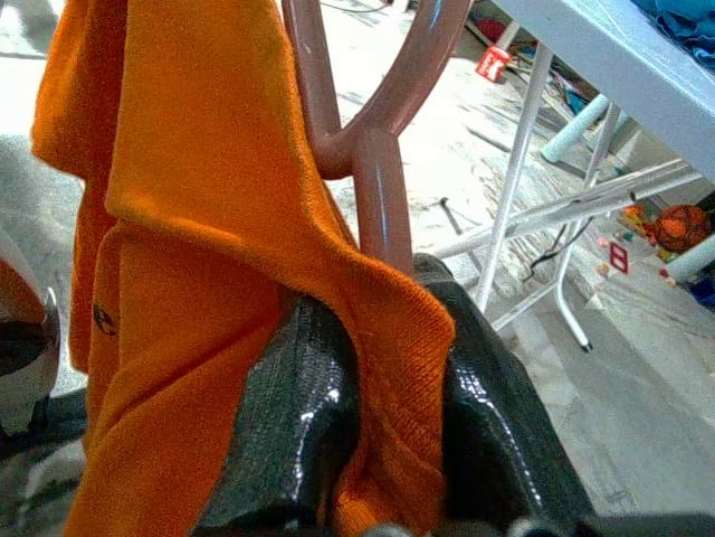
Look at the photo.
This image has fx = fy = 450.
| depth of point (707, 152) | 40 centimeters |
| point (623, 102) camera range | 43 centimeters |
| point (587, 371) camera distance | 115 centimeters |
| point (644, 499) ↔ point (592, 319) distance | 47 centimeters |
